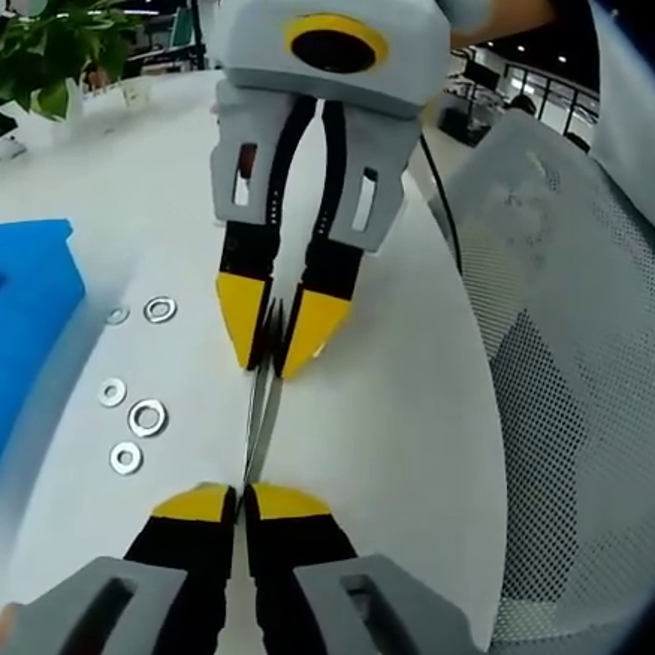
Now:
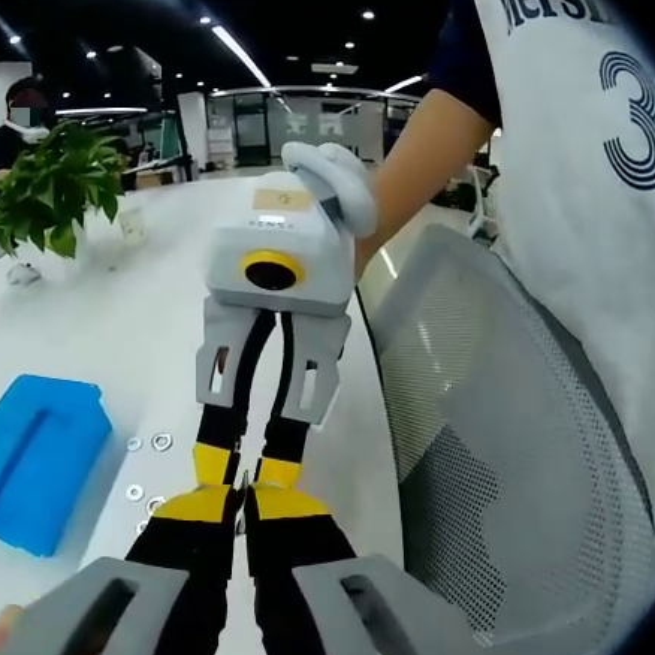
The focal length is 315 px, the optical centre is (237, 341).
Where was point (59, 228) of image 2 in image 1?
[49, 86]
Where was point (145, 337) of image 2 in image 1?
[145, 186]
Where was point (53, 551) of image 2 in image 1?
out of view
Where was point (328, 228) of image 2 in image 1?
moved
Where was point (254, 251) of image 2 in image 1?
moved
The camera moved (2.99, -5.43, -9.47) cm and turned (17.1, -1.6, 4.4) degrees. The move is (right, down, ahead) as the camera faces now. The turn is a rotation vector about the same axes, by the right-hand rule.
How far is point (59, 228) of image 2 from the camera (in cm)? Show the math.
Match in image 1: (49, 86)
Lens distortion: too large to triangulate
Estimated depth ≈ 51.4 cm
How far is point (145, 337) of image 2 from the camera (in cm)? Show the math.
Match in image 1: (145, 186)
Lens distortion: too large to triangulate
Estimated depth ≈ 41.6 cm
